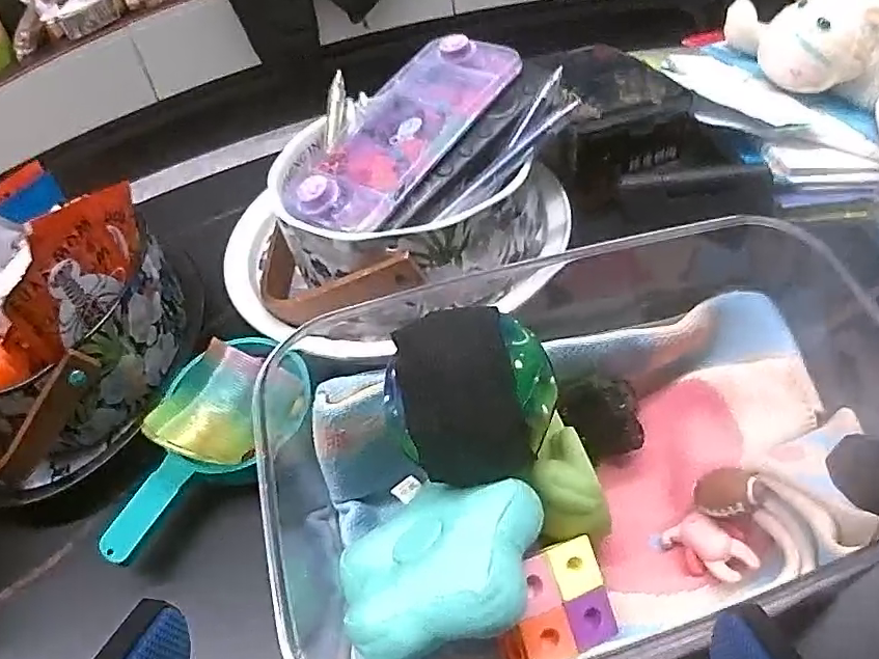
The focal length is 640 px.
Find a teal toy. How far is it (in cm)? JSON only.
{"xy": [431, 576], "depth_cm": 18.4}
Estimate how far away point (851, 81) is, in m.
0.363
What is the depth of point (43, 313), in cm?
25.3
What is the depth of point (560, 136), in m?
0.351
